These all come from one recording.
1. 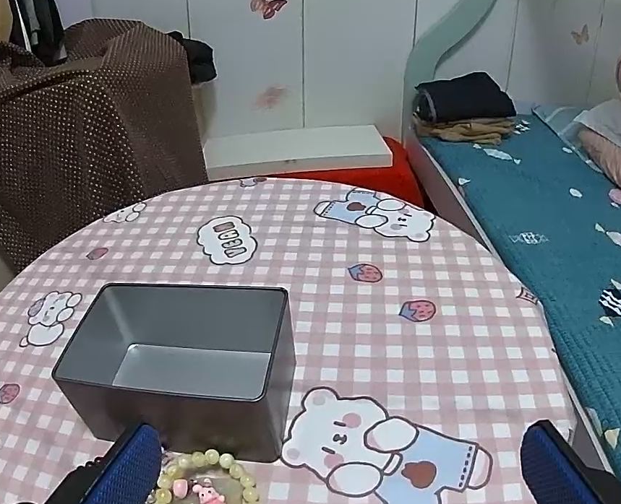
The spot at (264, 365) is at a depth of 32.5 centimeters.
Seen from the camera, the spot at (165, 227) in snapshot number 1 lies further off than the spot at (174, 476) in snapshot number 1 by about 25.5 centimeters.
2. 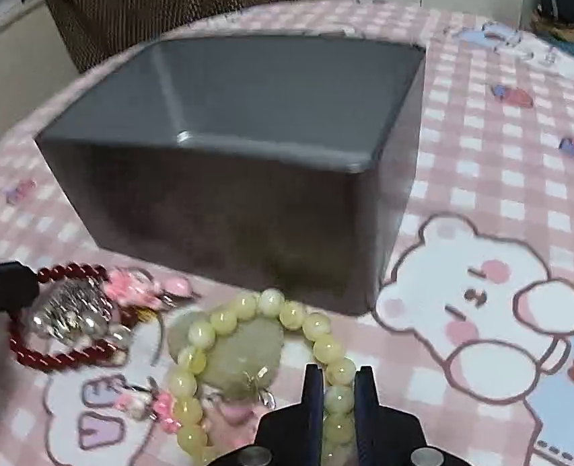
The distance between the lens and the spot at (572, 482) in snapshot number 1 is 7.2 centimeters.
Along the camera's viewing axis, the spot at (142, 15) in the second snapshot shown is 78.3 centimeters out.
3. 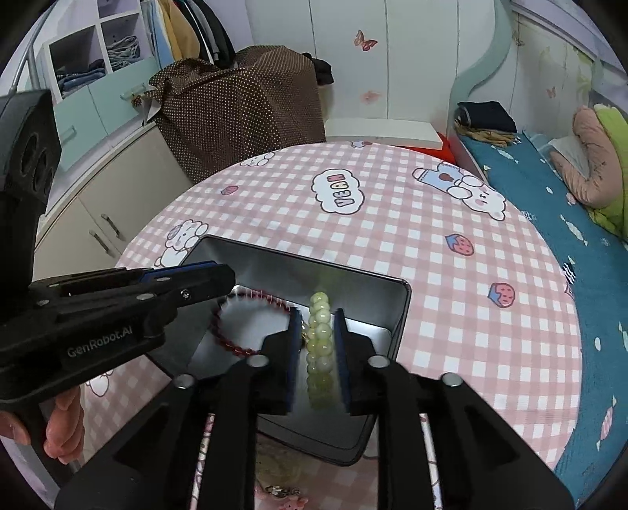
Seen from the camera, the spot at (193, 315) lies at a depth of 16.6 centimeters.
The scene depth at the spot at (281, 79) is 65.7 centimeters.
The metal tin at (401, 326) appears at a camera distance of 10.5 centimeters.
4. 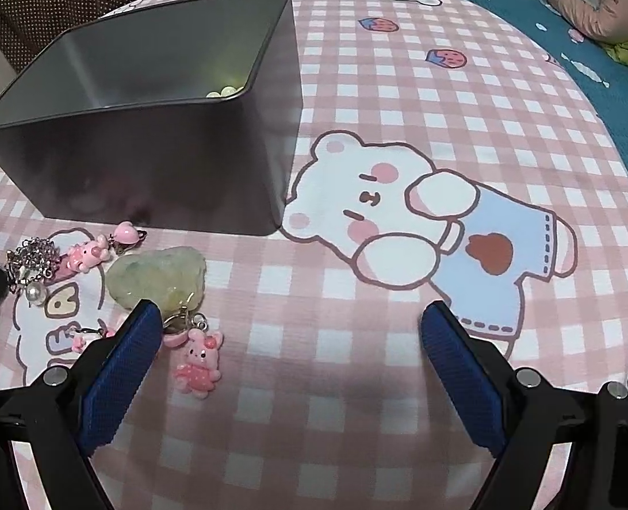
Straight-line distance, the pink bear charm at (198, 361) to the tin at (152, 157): 7.3 centimeters.
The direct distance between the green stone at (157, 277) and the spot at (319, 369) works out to 6.9 centimeters.
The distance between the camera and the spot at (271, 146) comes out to 12.0 centimeters.
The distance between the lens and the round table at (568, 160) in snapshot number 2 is 19.5 centimeters.
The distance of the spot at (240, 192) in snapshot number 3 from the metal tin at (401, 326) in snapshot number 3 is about 28.0 centimeters.
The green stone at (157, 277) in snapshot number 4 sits 12.7 centimeters from the camera.
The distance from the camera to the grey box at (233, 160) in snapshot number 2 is 11.5 centimeters.
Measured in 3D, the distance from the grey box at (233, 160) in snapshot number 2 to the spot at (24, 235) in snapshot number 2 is 17.6 centimeters.
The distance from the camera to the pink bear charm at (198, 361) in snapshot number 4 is 11.7 centimeters.
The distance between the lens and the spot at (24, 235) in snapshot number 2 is 21.5 centimeters.
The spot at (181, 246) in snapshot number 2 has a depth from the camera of 16.1 centimeters.
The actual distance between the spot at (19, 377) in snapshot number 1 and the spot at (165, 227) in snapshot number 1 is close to 24.2 centimeters.
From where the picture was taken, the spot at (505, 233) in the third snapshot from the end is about 16.5 centimeters away.
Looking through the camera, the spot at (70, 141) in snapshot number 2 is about 13.9 centimeters away.
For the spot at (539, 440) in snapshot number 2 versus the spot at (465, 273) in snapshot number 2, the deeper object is the spot at (465, 273) in snapshot number 2.
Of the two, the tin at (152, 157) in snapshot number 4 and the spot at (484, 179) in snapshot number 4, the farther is the spot at (484, 179) in snapshot number 4.
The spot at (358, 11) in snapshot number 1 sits 139.4 centimeters from the camera.
